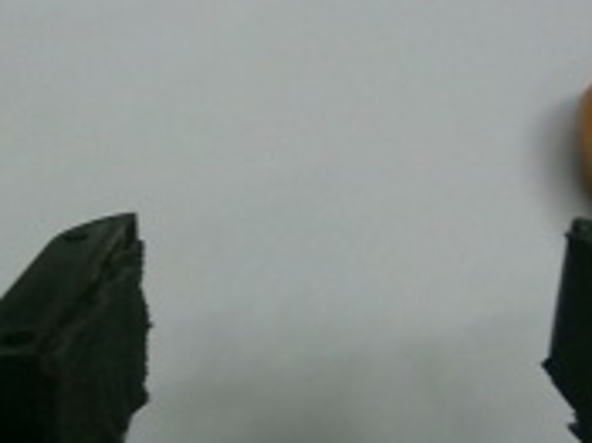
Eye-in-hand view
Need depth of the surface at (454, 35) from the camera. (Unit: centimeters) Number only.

23.1

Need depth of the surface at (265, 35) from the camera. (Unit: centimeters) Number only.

23.1

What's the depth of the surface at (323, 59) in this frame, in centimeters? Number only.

22.4

